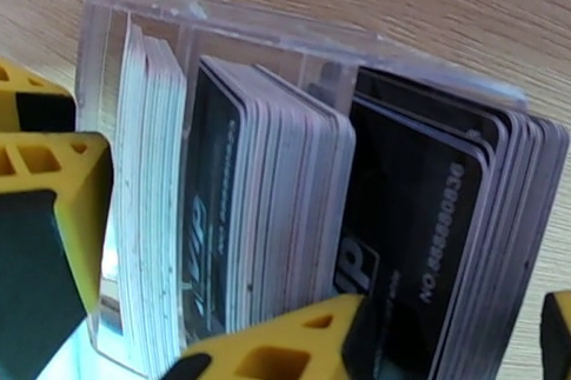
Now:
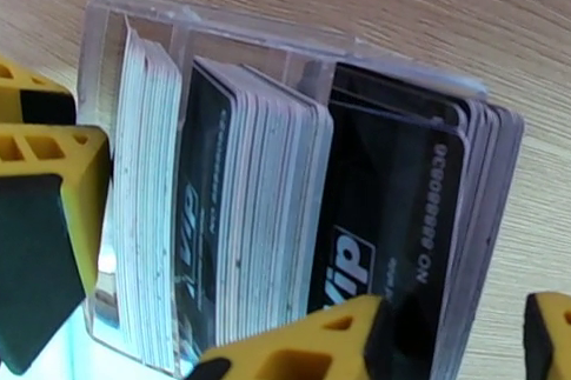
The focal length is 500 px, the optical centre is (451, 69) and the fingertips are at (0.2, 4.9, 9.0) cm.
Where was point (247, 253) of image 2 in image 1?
[260, 276]
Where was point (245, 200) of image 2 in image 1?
[257, 220]
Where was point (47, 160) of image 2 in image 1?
[41, 174]
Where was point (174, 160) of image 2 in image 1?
[180, 172]
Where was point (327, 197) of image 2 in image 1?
[348, 215]
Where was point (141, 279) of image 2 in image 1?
[146, 297]
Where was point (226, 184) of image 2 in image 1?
[235, 201]
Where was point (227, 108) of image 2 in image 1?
[236, 118]
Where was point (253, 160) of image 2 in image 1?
[266, 176]
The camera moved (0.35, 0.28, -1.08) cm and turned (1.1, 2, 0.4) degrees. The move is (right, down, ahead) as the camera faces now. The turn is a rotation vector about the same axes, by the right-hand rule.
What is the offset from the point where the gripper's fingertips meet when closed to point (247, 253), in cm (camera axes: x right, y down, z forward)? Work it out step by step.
Same point in image 1: (260, 276)
Lens distortion: small
With the camera's turn undone = (260, 276) rotated by (-1.1, -2, -0.4) degrees = (240, 292)
Shift in y = 292 − 253 = 39 px
Pixels from centre = 292 − 69 = 223 px
Depth = (focal length × move down − pixels from centre × move ahead) / shift = (500 × 0.28 − 223 × (-1.08)) / 39 = (140 − (-240.84)) / 39 = 380.84 / 39 = 9.8 cm
Right of the camera ≈ -4.5 cm
Down from the camera ≈ 4.1 cm
From the fingertips = (right, down, depth) − fingertips = (-4.5, 4.1, 9.8) − (0.2, 4.9, 9.0) = (-4.7, -0.8, 0.8) cm
Between the fingers? maybe
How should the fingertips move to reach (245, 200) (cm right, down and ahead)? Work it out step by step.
Same point in image 1: (257, 220)
Lens distortion: small
With the camera's turn undone = (257, 220) rotated by (-1.1, -2, -0.4) degrees = (236, 234)
Shift in y = 234 − 200 = 34 px
Pixels from centre = 234 − 69 = 165 px
Depth = (focal length × move down − pixels from centre × move ahead) / shift = (500 × 0.28 − 165 × (-1.08)) / 34 = (140 − (-178.2)) / 34 = 318.2 / 34 = 9.4 cm
Right of the camera ≈ -4.3 cm
Down from the camera ≈ 2.7 cm
From the fingertips = (right, down, depth) − fingertips = (-4.3, 2.7, 9.4) − (0.2, 4.9, 9.0) = (-4.5, -2.2, 0.4) cm
Between the fingers? no
